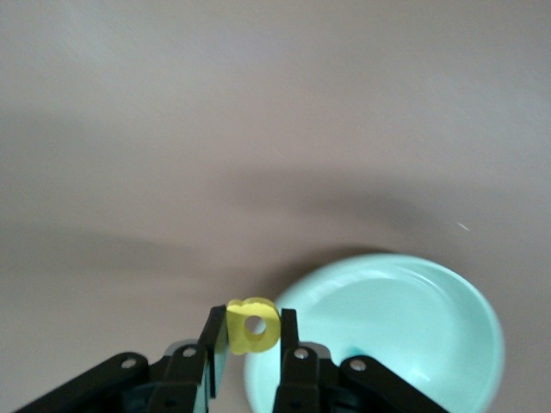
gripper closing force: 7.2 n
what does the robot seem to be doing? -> holding a yellow ring-like piece near a plate
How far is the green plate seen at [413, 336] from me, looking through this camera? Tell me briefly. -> The depth of the green plate seen at [413, 336] is 27.3 cm.
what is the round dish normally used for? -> it's normally used for holding or serving food.
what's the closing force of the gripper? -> the gripper's closing force is 7.2 n.
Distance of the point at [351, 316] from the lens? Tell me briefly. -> The camera is separated from the point at [351, 316] by 26.5 cm.
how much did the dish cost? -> can't tell from the photo
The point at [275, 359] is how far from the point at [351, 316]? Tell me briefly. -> Going straight from the point at [351, 316] to the point at [275, 359] covers 7.1 cm.
